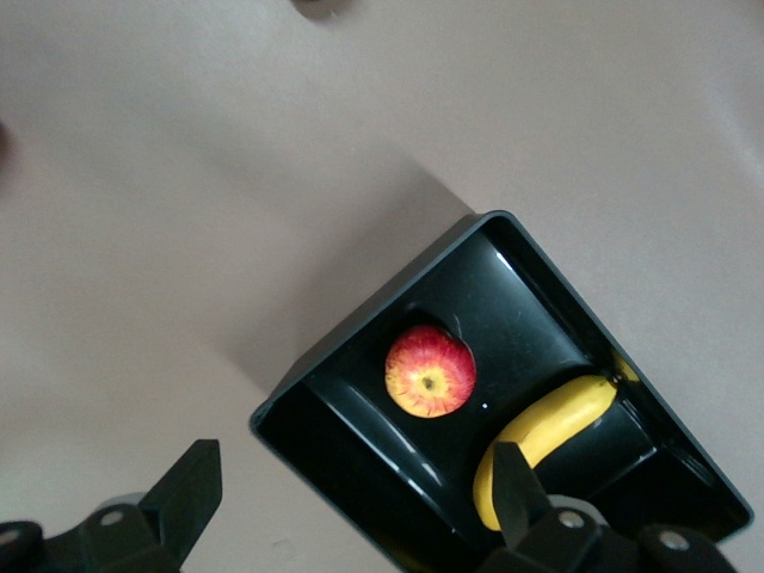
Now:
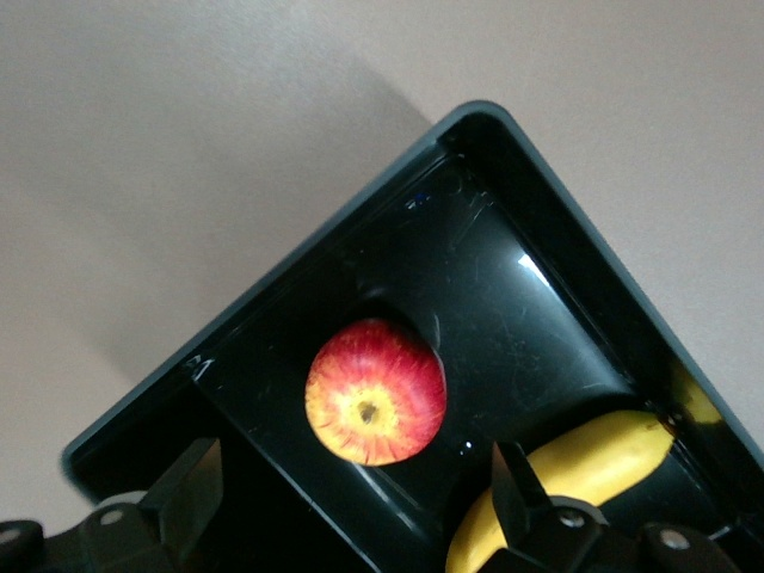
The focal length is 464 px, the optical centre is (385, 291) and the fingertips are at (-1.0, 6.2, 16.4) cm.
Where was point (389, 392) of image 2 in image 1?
[442, 370]
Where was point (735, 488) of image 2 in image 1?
[655, 419]
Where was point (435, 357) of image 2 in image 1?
[466, 347]
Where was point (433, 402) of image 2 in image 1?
[469, 375]
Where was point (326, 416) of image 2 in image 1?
[403, 387]
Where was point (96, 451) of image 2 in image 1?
[262, 418]
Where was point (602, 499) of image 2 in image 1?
[574, 432]
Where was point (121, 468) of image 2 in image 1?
[276, 428]
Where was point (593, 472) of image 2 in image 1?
[568, 415]
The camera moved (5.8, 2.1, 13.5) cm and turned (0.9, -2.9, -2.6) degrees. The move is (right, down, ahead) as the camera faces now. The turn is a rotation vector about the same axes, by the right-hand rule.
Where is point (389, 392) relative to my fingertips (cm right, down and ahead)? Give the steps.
In image 1: (442, 370)
Lens distortion: small
Corrected for the turn = (442, 370) rotated by (-0.9, 2.9, 2.6) degrees = (462, 381)
Parallax in x = 462 - 389 = 73 px
Pixels from centre = 462 - 385 = 77 px
Depth = (focal length · move right - pixels from centre · move ahead) / parallax = (464 · 5.8 - 77 · 13.5) / 73 = (2691.2 - 1039.5) / 73 = 1651.7 / 73 = 22.6 cm
Right of the camera = (x - centre x) · depth / focal length = (389 - 385) · 22.6 / 464 = 0.2 cm
Down from the camera = (y - centre y) · depth / focal length = (392 - 291) · 22.6 / 464 = 4.9 cm
From the fingertips = (right, down, depth) - fingertips = (0.2, 4.9, 22.6) - (-1.0, 6.2, 16.4) = (1.2, -1.3, 6.2) cm
Would the fingertips close on that exact spot? no
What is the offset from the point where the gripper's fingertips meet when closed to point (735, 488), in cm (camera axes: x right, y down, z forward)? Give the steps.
In image 1: (655, 419)
Lens distortion: small
Corrected for the turn = (655, 419) rotated by (-0.9, 2.9, 2.6) degrees = (682, 444)
Parallax in x = 682 - 735 = -53 px
Pixels from centre = 682 - 385 = 297 px
Depth = (focal length · move right - pixels from centre · move ahead) / parallax = (464 · 5.8 - 297 · 13.5) / (-53) = (2691.2 - 4009.5) / (-53) = -1318.3 / (-53) = 24.9 cm
Right of the camera ≈ 19.0 cm
Down from the camera ≈ 10.7 cm
From the fingertips = (right, down, depth) - fingertips = (19.0, 10.7, 24.9) - (-1.0, 6.2, 16.4) = (20.0, 4.5, 8.5) cm
Would the fingertips close on that exact spot? no
